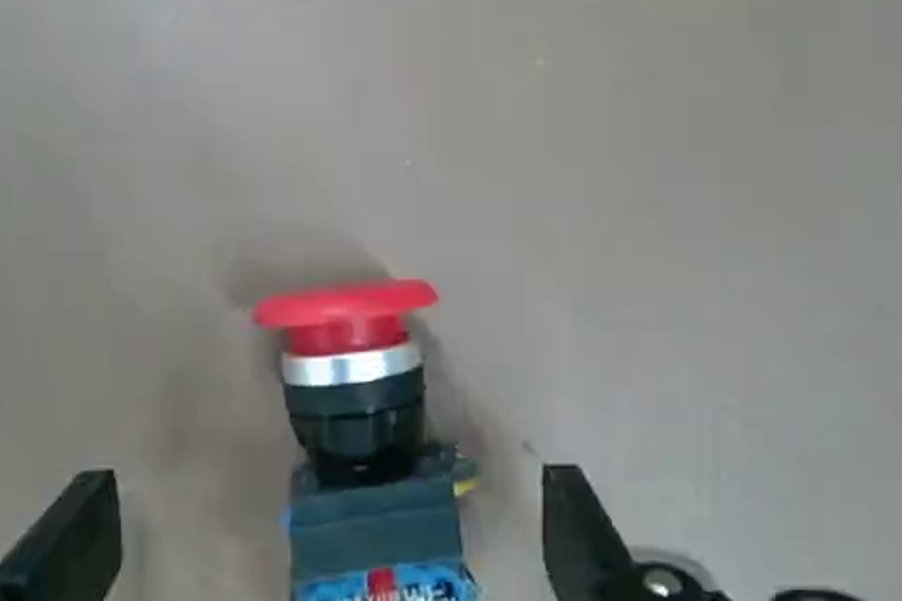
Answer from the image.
Relative to where the gripper currently aims, the red-capped bottle near (352, 406) lies 0 cm to the right and 2 cm up.
The distance from the camera to the red-capped bottle near (352, 406) is 14 cm.
